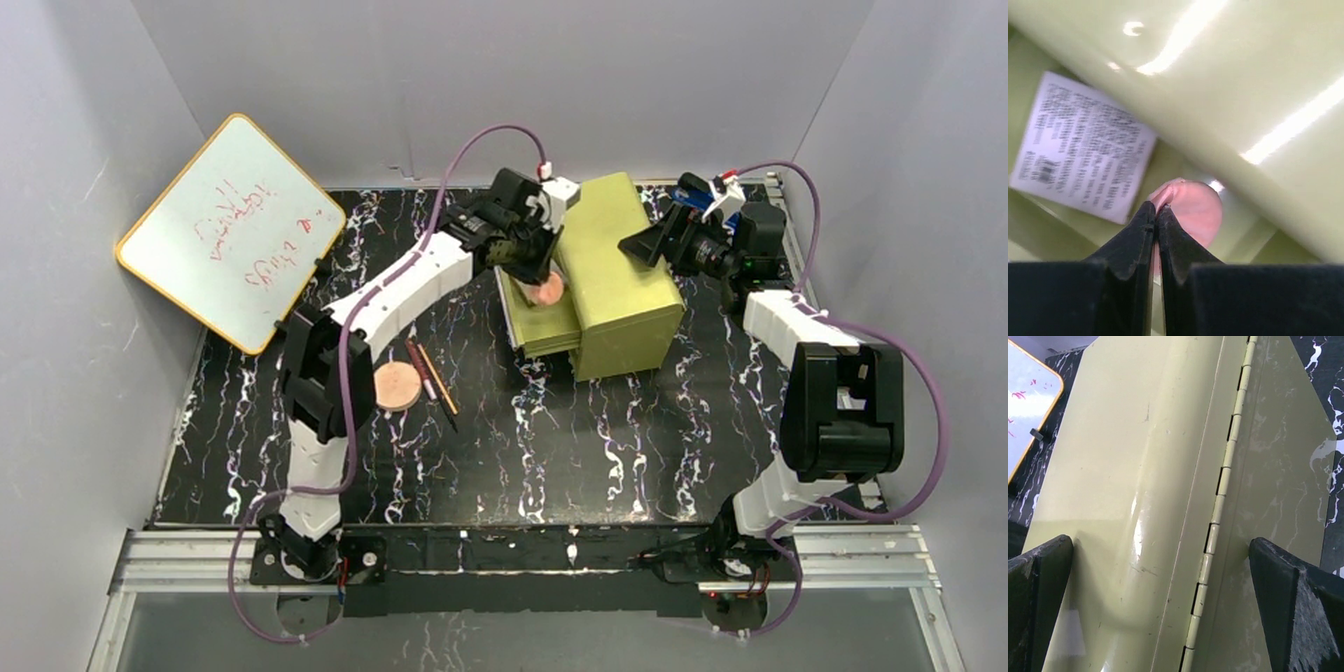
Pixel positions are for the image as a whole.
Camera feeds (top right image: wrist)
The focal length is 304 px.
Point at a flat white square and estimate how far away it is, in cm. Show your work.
Location: (1083, 147)
Opposite edges: (1026, 128), (1144, 168)
Apparent size = √((1144 − 1026)² + (168 − 128)²) = 125 px
Real size ≈ 7.8 cm
Depth = focal length × real size / apparent size = 304 × 7.8 / 125 = 19.0 cm
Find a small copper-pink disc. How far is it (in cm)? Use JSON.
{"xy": [1193, 210], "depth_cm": 15.1}
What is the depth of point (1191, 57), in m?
0.107
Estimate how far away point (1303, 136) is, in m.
0.114
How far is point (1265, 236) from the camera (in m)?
0.225
